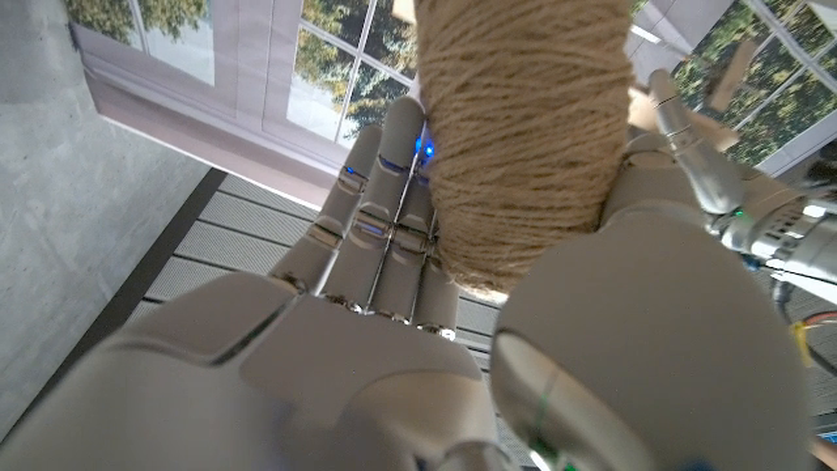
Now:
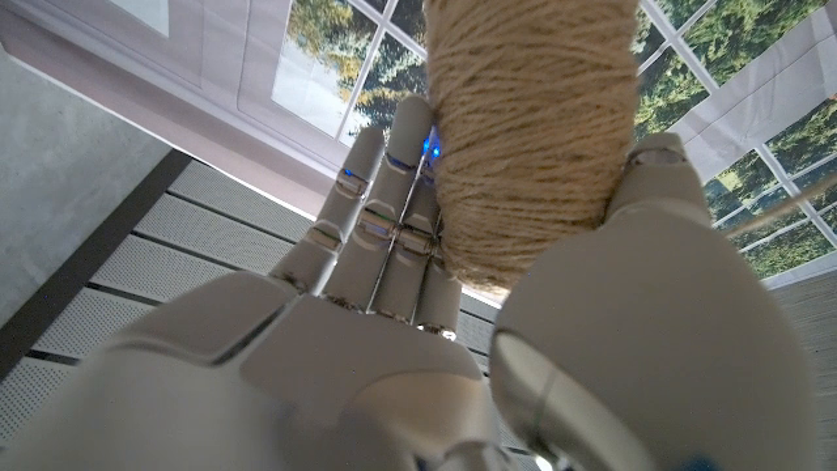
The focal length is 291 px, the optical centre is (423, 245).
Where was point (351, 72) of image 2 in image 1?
[340, 91]
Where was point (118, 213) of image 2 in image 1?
[161, 240]
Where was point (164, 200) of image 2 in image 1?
[196, 227]
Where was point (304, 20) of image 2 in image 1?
[305, 60]
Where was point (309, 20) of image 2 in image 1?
[308, 60]
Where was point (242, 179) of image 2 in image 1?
[267, 185]
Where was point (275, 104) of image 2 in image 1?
[289, 121]
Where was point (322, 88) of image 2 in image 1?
[321, 105]
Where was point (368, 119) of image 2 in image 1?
[356, 123]
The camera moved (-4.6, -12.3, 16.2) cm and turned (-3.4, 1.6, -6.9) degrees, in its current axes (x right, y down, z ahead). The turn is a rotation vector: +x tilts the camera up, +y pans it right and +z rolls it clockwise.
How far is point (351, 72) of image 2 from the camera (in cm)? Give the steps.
Same point in image 1: (340, 91)
Lens distortion: small, but non-square pixels can throw off triangulation
Depth by eye ≈ 45.3 cm
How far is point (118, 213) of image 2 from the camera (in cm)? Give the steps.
Same point in image 1: (161, 240)
Lens distortion: small
With the camera's turn undone = (161, 240) rotated by (3.4, -1.6, 6.9) degrees = (148, 189)
Parallax in x = 148 − 118 = 30 px
Pixels from centre = 148 − 423 = -275 px
Depth = (focal length × move right − pixels from centre × move ahead) / parallax = (291 × (-4.6) − (-275) × 16.2) / 30 = (-1338.6 − (-4455)) / 30 = 3116.4 / 30 = 103.9 cm
